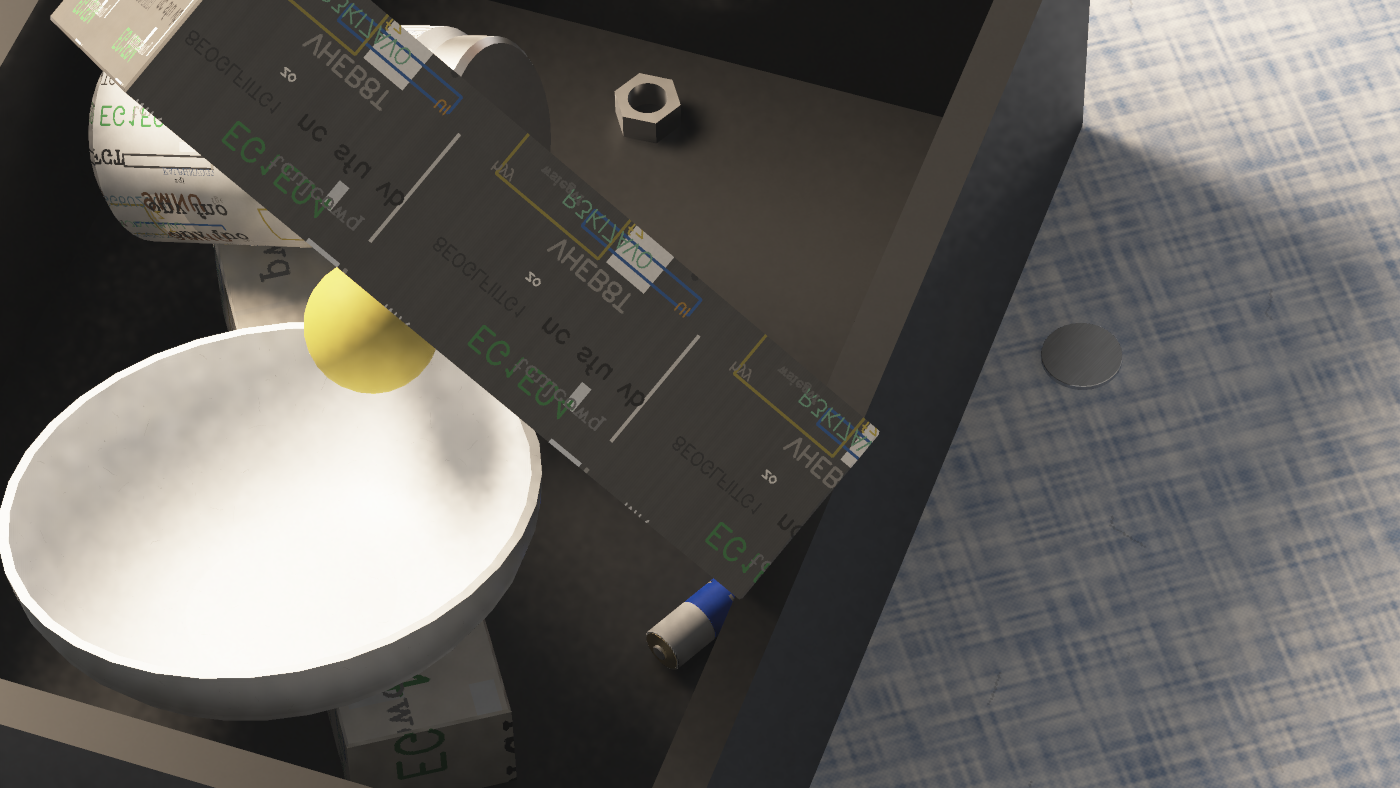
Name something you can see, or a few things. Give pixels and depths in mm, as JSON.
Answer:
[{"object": "coin", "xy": [1081, 356], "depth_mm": 1698}, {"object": "box", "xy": [494, 260], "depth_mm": 1400}]

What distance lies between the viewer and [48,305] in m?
1.716

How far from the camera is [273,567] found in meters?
1.597

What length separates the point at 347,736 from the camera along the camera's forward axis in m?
1.568

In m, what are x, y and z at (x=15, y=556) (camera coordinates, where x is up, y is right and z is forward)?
(-0.047, -0.196, 1.556)

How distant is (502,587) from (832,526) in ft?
0.310

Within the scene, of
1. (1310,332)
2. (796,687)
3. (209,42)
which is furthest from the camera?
(1310,332)

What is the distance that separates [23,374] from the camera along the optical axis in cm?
169.9

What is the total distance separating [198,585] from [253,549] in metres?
0.021

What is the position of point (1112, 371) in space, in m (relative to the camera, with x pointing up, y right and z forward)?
(0.007, 0.129, 1.694)

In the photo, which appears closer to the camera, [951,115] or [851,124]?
[951,115]

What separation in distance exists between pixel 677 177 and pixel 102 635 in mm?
279

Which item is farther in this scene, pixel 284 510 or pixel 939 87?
pixel 939 87

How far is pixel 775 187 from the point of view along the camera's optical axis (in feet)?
5.711

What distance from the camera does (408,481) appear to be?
161.0cm

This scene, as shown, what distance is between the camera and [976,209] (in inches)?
63.68

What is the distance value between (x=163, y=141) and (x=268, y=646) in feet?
0.551

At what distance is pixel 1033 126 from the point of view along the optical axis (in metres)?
1.673
